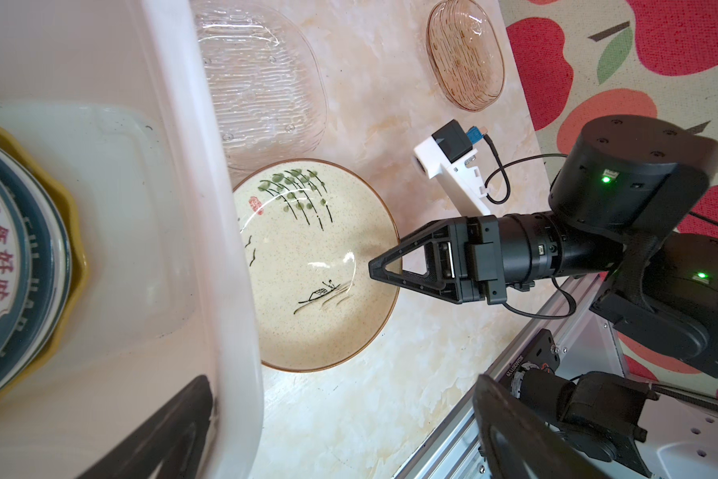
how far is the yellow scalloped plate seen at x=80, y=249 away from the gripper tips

approximately 20.6 cm

